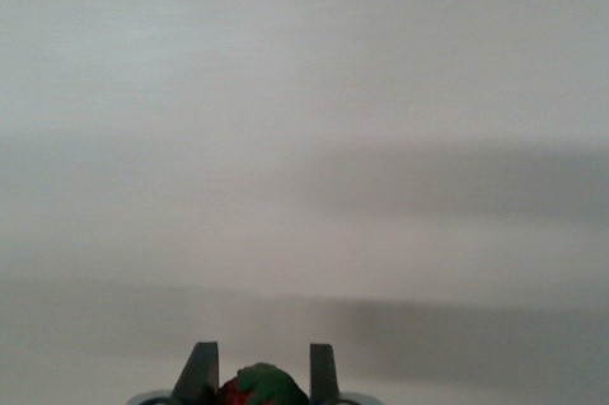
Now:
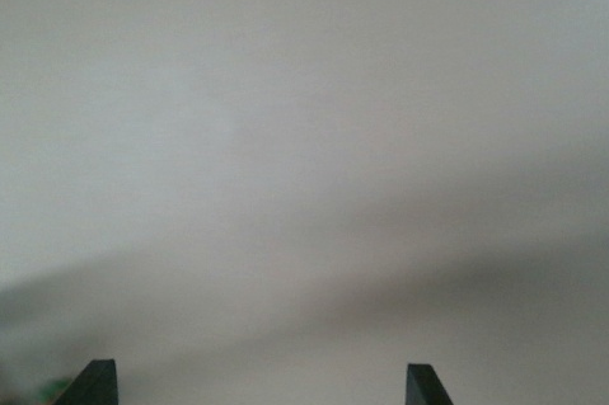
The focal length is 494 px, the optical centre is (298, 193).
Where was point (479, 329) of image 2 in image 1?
out of view
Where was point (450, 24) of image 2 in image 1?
[178, 97]
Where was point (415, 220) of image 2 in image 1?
[73, 345]
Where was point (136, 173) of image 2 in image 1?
out of view
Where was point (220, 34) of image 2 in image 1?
out of view
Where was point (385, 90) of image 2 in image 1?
[69, 161]
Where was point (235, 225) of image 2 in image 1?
out of view
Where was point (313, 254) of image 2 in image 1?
out of view
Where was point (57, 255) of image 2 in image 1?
out of view
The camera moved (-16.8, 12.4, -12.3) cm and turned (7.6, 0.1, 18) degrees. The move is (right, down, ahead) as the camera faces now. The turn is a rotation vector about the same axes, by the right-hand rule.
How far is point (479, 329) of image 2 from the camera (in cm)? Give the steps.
Match in image 1: out of view, so can't triangulate
Depth by eye: about 36.3 cm
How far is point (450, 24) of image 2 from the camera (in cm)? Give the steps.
Match in image 1: (178, 97)
Lens distortion: small
Corrected for the turn = (178, 97) rotated by (-7.6, -0.1, -18) degrees = (165, 204)
Disparity in x = 165 - 450 = -285 px
Pixels from centre = 165 - 298 = -133 px
Depth = (focal length * move right - pixels from centre * move ahead) / disparity = (494 * (-16.8) - (-133) * (-12.3)) / (-285) = (-8299.2 - 1635.9) / (-285) = -9935.1 / (-285) = 34.9 cm
